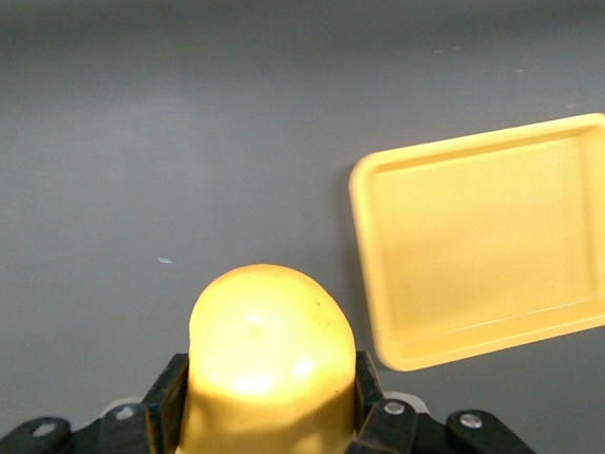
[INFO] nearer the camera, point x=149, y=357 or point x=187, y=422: point x=187, y=422
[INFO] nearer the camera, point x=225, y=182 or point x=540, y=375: point x=225, y=182
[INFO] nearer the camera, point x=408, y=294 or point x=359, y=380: point x=359, y=380
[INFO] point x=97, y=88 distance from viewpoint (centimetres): 44.6
